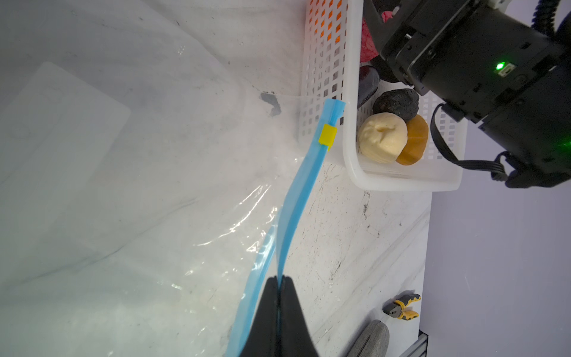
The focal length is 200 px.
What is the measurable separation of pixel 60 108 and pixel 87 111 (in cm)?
1.3

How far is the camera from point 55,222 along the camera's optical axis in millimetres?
137

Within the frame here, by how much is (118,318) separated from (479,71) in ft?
1.035

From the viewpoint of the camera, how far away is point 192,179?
18.8cm

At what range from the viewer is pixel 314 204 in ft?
0.940

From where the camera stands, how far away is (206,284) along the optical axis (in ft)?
0.656

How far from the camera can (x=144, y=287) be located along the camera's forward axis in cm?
16.9

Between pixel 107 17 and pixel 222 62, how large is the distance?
0.287ft

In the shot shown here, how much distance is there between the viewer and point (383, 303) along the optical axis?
42.8 cm

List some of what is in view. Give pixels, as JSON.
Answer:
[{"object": "zipper", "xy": [296, 201]}]

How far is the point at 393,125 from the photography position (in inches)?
11.17

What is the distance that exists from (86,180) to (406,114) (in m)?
0.400

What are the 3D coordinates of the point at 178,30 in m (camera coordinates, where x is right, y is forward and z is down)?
(-0.089, 0.175, -0.119)

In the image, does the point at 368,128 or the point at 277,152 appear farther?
the point at 368,128

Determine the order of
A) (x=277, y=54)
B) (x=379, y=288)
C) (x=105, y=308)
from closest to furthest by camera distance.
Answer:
(x=105, y=308) < (x=277, y=54) < (x=379, y=288)

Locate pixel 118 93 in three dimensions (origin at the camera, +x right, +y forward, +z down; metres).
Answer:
(-0.124, 0.153, -0.059)

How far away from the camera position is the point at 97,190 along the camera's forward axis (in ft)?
0.487

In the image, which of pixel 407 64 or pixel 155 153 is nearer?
pixel 407 64
